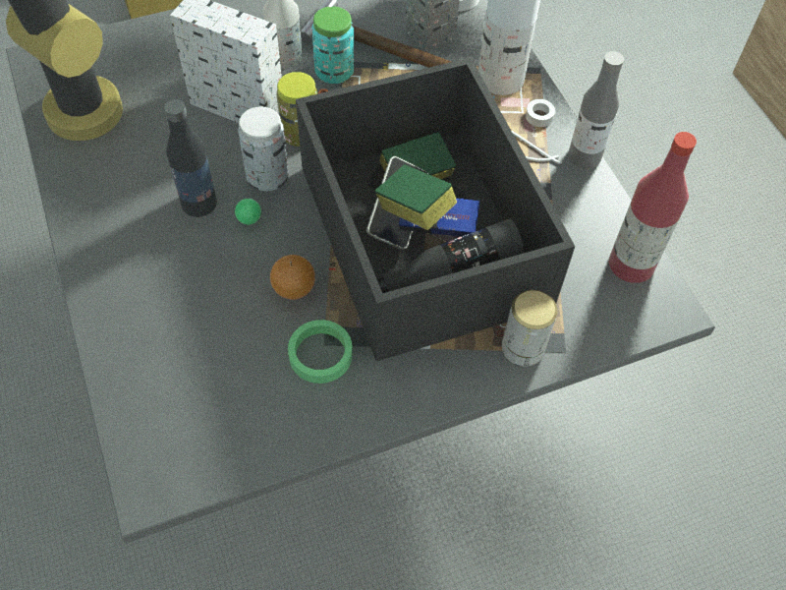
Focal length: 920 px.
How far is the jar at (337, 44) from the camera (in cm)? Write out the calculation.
Real size ≈ 7.0 cm
Endpoints: (313, 44), (353, 44)
Apparent size = 353 - 313 = 40 px
Distance from the camera = focal length · real size / apparent size = 920 · 7.0 / 40 = 161.0 cm
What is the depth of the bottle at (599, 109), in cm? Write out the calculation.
Real size ≈ 5.8 cm
Endpoints: (582, 104), (615, 115)
Apparent size = √((615 - 582)² + (115 - 104)²) = 35 px
Distance from the camera = focal length · real size / apparent size = 920 · 5.8 / 35 = 152.5 cm
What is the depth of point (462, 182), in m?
1.584
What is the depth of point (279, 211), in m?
1.546
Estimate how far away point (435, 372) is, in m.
1.392
